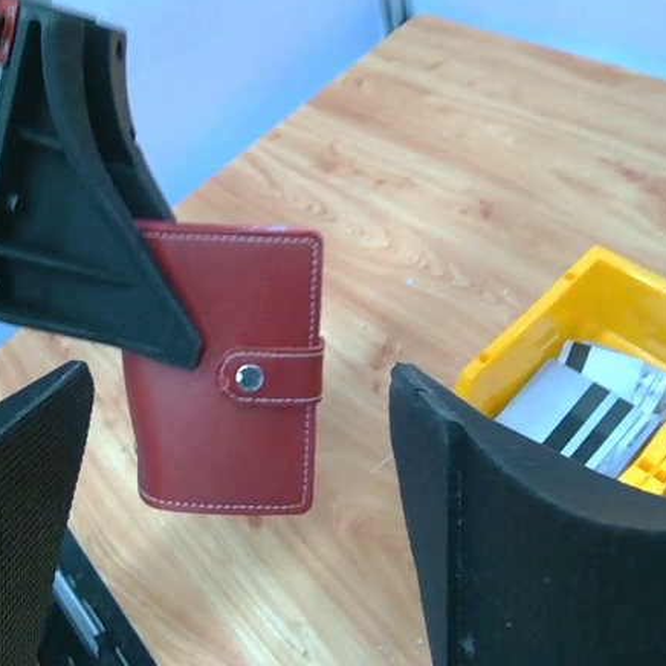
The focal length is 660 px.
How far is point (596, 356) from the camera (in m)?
0.47
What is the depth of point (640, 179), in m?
0.59
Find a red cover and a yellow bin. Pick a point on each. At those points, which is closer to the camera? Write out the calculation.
Red cover: at (225, 414), depth ≈ 23.5 cm
Yellow bin: at (611, 306), depth ≈ 47.7 cm
Compare the depths: 23.5 < 47.7
Answer: red cover
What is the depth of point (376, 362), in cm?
54.9
